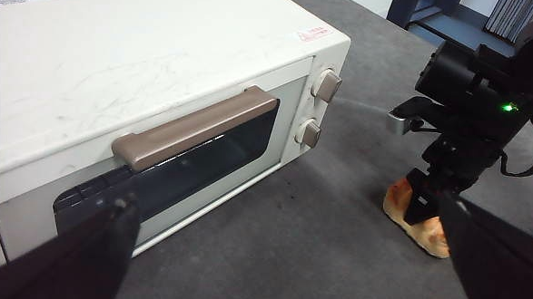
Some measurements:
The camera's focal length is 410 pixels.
The gripper's remaining advance to be level with the beige handle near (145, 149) is 14.5 centimeters.
The lateral move that lines the hand up with the beige handle is 9.9 centimeters left.
